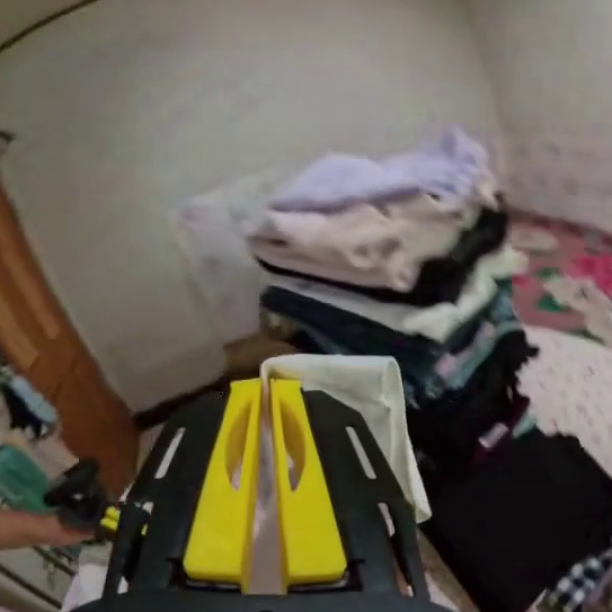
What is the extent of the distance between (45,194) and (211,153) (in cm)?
112.2

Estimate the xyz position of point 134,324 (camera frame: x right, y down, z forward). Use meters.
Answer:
(-1.214, 0.085, 2.049)

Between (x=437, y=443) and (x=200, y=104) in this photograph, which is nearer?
(x=437, y=443)

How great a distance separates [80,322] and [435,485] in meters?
2.343

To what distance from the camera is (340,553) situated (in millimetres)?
53

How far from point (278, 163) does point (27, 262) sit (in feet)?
5.719

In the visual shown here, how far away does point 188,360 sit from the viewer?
227.5cm

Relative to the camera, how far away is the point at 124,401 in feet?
7.042

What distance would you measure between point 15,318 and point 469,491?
1953mm

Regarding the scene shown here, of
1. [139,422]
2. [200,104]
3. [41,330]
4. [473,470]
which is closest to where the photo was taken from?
[473,470]

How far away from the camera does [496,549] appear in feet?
0.987

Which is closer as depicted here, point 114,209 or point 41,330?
point 41,330

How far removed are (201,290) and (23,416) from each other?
144.2 centimetres

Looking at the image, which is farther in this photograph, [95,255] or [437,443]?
[95,255]

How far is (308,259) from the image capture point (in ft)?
1.548

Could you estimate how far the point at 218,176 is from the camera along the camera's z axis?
197.4 centimetres

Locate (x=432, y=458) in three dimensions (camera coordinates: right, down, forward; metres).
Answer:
(0.211, 0.230, 0.450)

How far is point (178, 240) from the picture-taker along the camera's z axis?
6.576 ft

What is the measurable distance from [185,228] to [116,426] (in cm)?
146.7

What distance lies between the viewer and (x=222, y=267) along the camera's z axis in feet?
7.073

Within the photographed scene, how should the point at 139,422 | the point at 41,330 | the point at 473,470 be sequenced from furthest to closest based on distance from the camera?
the point at 139,422 > the point at 41,330 > the point at 473,470

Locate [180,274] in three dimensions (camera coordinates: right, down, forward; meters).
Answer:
(-0.841, -0.241, 2.071)

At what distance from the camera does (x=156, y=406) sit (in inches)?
90.17
